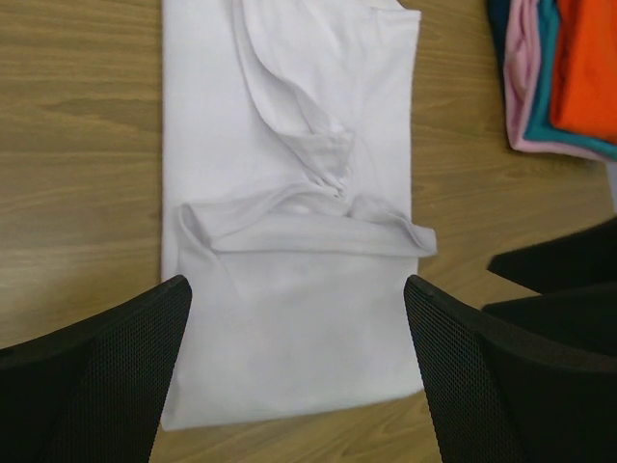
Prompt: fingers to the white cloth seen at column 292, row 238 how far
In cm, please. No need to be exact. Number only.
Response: 13

